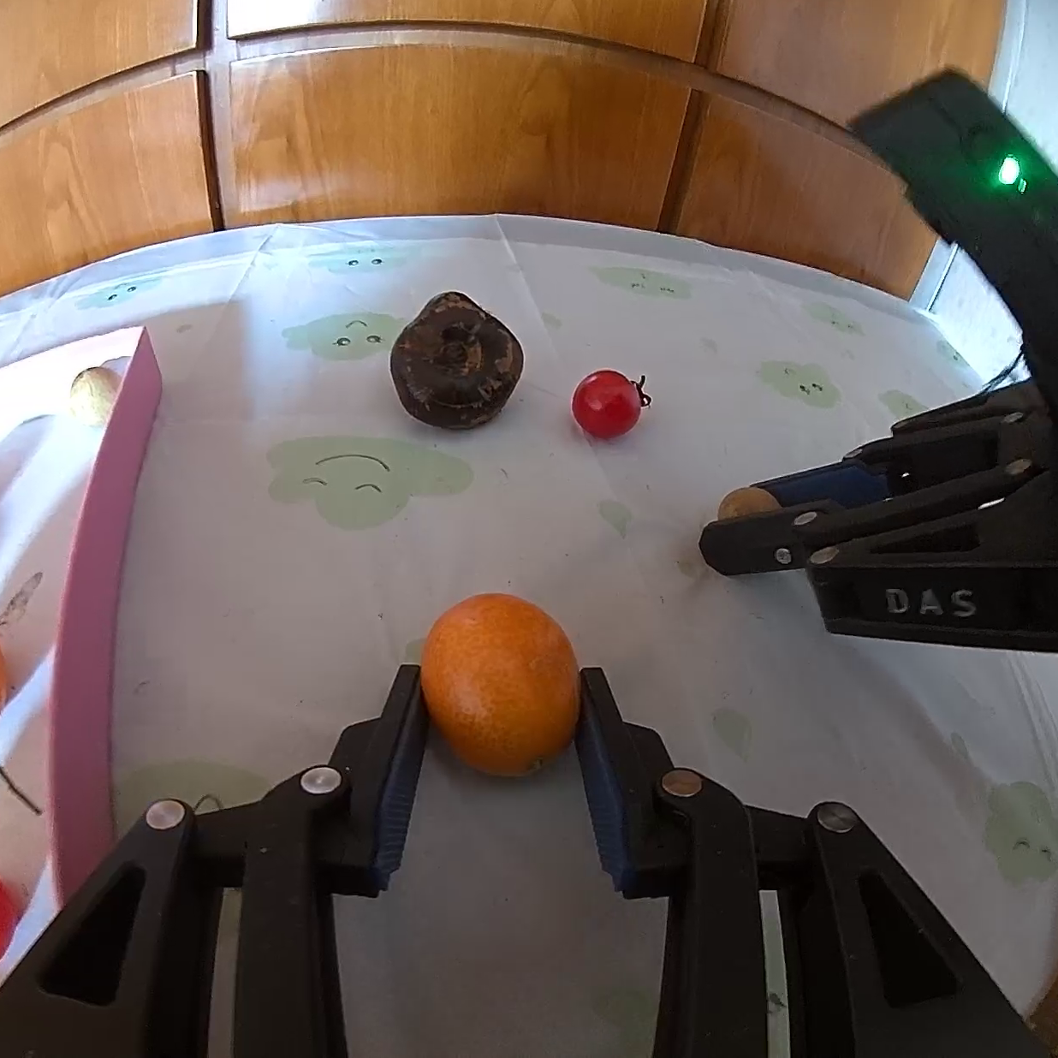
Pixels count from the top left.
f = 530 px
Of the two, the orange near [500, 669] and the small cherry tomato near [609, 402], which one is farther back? small cherry tomato
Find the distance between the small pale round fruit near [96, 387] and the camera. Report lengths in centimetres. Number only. 15.2
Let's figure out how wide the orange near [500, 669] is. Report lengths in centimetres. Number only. 3.3
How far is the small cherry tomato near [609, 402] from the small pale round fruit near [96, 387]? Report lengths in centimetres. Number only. 19.8
